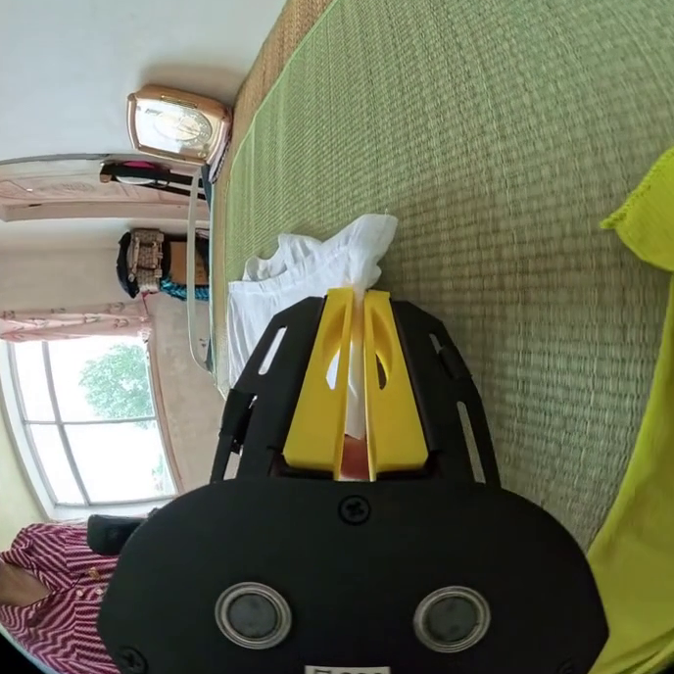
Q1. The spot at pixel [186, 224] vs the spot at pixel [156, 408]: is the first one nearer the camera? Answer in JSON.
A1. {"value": true}

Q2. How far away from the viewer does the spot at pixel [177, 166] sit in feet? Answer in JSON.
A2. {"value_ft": 3.5}

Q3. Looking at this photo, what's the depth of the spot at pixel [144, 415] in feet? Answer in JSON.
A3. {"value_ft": 10.3}

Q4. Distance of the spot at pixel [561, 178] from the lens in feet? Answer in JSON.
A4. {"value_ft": 0.3}

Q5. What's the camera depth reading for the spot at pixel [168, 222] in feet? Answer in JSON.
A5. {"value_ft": 6.6}

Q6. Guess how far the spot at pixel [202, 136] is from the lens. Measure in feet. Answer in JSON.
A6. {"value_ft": 2.7}

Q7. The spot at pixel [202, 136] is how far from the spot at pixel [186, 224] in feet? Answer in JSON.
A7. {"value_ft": 5.1}

